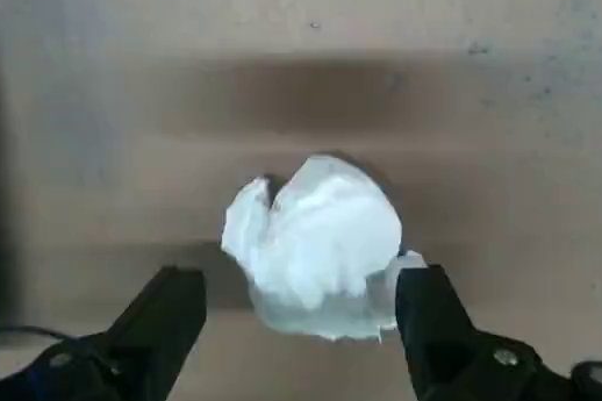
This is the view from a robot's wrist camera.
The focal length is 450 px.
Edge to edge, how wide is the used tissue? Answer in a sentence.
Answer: Width-wise, the used tissue comes in at 2.4 in.
